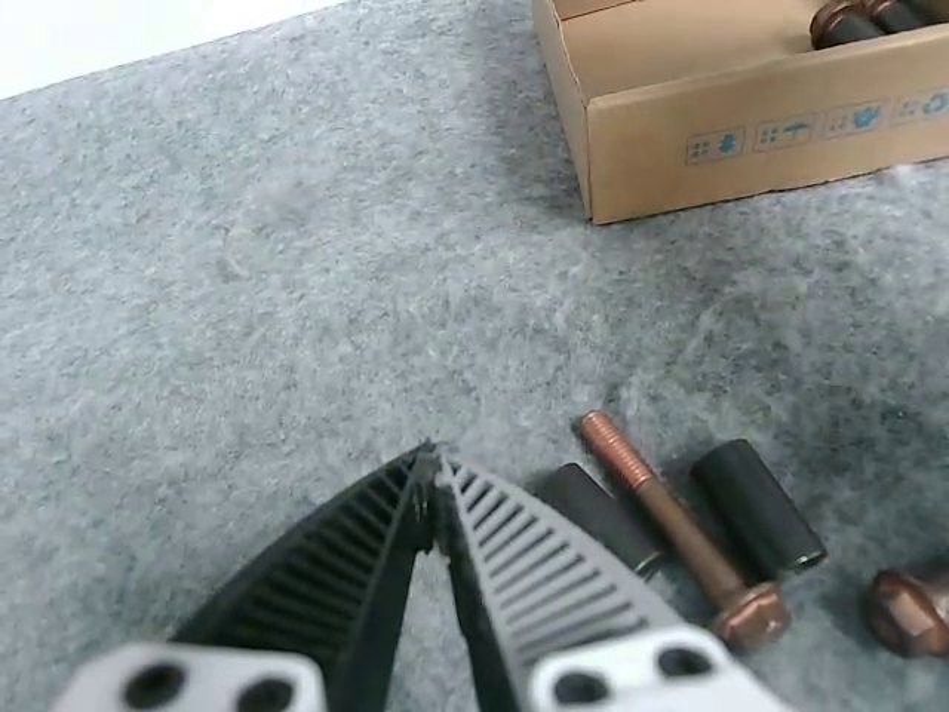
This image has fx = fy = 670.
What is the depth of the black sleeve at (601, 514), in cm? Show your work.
Physical size: about 3.6 cm
Edges: (548, 473), (661, 560)
Size in the image = sqrt((661 - 548)^2 + (560 - 473)^2) = 143 px
Distance = focal length * physical size / size in the image = 670 * 3.6 / 143 = 16.9 cm
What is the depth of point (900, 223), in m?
0.22
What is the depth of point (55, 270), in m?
0.30
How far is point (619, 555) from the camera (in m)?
0.17
